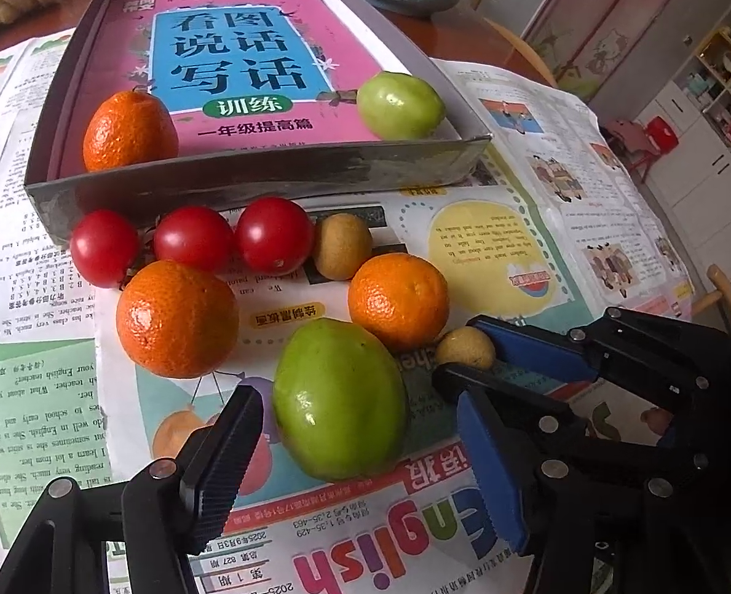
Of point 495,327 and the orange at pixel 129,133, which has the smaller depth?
orange at pixel 129,133
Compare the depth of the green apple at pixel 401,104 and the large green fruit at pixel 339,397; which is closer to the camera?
large green fruit
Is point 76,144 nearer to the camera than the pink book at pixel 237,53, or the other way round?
point 76,144
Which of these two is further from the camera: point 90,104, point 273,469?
point 90,104
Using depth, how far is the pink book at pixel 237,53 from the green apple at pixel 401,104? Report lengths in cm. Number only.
12.9
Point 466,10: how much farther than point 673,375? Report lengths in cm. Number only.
37.2
